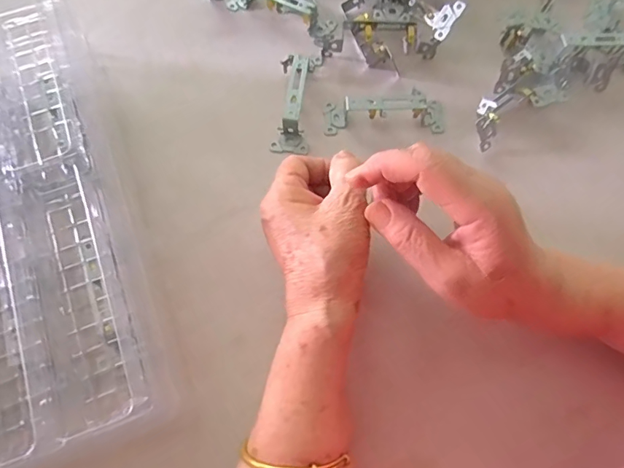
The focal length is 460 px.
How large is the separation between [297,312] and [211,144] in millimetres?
187

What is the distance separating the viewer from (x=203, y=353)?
1.085 ft

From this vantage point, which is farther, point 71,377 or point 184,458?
point 184,458

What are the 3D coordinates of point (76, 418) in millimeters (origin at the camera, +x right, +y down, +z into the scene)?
(-138, 108, 268)

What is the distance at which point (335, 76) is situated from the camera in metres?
0.420

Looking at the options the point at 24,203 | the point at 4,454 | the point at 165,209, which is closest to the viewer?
the point at 4,454

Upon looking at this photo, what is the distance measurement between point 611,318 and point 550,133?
0.192m

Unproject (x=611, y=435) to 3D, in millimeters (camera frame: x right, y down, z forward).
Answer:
(209, 141, 319)

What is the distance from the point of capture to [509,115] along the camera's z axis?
1.339ft

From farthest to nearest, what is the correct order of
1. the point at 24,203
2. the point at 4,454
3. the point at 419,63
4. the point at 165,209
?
the point at 419,63 → the point at 165,209 → the point at 24,203 → the point at 4,454

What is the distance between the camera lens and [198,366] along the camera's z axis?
1.075 ft

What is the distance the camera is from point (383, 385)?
324mm

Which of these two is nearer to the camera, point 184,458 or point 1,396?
point 1,396

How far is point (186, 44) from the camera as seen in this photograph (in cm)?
42.6

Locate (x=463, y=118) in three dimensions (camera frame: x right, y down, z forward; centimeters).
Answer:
(13.3, -10.1, 40.0)

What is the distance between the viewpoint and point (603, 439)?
31.9 cm

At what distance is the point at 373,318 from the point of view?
1.109 feet

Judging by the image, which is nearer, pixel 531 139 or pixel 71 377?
pixel 71 377

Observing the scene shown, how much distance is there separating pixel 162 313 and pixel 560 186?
342mm

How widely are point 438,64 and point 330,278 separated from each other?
26.0cm

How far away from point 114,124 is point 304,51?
0.183m

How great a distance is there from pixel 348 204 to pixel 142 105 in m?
0.221

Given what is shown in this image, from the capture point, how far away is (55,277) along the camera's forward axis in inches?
11.60
